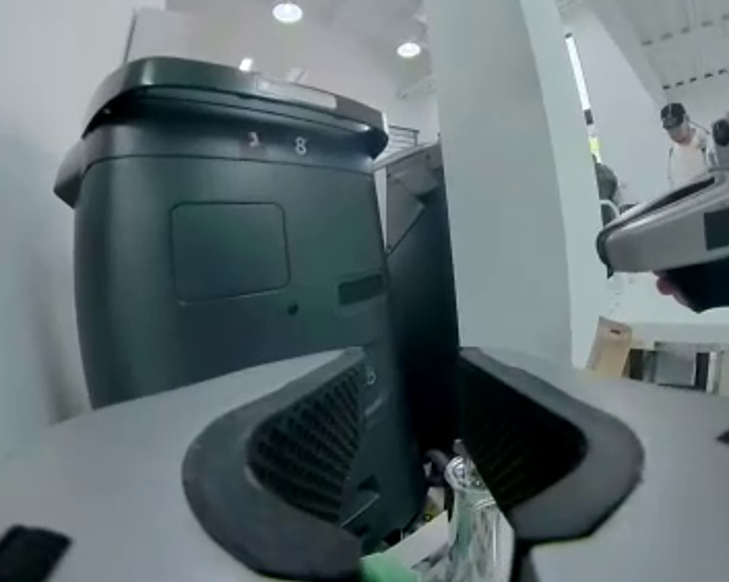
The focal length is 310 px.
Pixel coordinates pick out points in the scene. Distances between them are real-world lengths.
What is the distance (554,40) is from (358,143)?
0.447 meters

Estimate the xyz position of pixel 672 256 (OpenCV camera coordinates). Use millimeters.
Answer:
(155, -6, 115)

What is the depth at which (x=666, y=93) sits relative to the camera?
2.745 m

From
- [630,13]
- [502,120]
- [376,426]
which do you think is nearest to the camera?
[502,120]

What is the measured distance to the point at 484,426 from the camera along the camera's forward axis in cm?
9.3

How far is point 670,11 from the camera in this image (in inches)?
48.67

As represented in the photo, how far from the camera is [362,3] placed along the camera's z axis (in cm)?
355.5

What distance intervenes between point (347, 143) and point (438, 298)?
498 mm

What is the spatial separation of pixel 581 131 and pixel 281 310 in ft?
2.010

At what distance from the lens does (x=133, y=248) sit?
342 mm

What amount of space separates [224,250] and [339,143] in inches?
10.79

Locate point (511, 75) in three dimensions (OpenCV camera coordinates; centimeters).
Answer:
(24.6, -35.5, 39.7)

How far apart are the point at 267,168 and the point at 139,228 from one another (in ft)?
0.629

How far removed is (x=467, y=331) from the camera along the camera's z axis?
0.630 m

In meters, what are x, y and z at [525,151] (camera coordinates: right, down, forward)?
(0.261, -0.216, 0.422)

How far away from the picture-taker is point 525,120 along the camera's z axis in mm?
404

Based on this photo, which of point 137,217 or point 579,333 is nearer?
point 137,217

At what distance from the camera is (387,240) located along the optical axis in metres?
0.994

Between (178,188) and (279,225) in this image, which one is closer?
(178,188)

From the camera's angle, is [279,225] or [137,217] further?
[279,225]

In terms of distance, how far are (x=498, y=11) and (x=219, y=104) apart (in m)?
0.505

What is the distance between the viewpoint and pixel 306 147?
46.6 cm

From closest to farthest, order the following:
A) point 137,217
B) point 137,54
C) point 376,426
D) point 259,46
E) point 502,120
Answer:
1. point 137,217
2. point 502,120
3. point 376,426
4. point 137,54
5. point 259,46
